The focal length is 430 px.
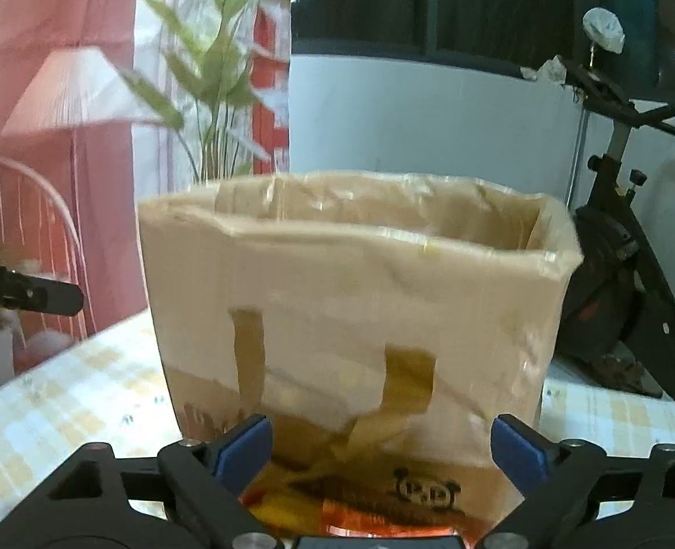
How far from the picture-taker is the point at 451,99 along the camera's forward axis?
1250mm

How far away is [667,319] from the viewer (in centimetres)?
77.6

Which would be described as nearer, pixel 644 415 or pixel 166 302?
pixel 166 302

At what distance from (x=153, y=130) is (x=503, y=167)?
1.15 metres

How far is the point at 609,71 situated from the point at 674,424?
5.044 ft

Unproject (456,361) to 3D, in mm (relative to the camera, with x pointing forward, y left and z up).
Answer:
(207, -60, -44)

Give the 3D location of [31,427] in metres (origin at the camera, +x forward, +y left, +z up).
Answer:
(0.358, 0.340, -0.154)

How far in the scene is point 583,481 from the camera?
0.07 metres

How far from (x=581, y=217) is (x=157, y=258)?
1249 mm

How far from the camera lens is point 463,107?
1267mm

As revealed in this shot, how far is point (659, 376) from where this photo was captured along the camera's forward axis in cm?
91.6

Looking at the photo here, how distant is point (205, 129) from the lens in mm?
712

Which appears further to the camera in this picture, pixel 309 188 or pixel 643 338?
pixel 643 338

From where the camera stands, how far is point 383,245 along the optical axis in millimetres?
206

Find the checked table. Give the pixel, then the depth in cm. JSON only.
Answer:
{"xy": [643, 424], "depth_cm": 34.9}

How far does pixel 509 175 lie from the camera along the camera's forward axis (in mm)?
1378

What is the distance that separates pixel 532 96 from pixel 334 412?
1459 millimetres

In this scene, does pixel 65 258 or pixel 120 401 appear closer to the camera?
pixel 120 401
